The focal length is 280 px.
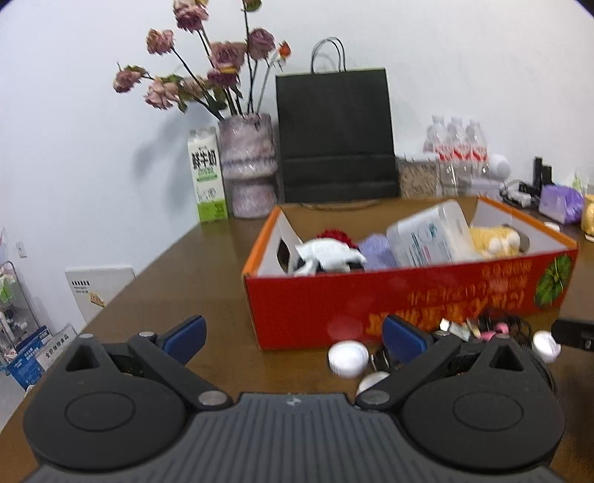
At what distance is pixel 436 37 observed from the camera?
1.772 ft

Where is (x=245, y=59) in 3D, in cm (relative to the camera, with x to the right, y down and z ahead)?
(-10.5, -40.1, 48.4)

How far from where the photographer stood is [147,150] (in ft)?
2.36

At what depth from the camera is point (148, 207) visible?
78.5cm

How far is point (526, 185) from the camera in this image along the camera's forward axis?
2.051 feet

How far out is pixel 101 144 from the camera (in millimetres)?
714

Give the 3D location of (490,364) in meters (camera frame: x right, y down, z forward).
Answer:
(0.062, 0.037, 0.067)

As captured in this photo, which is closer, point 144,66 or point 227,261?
point 227,261

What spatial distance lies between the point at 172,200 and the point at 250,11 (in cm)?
57.7

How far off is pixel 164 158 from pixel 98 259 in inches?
19.70

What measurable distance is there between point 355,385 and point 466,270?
0.391 feet

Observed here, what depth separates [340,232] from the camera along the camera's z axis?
386 millimetres

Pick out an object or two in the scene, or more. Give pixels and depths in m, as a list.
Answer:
- black paper bag [336,135]: 0.578 m
- white cloth [327,255]: 0.260 m
- milk carton [208,174]: 0.639 m
- white packet [430,233]: 0.257 m

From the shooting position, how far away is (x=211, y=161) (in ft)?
2.07

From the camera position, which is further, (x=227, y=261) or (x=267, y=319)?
(x=227, y=261)

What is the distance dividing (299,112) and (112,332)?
552 mm

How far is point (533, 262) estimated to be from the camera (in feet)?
0.57

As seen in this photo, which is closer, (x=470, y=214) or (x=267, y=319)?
(x=267, y=319)
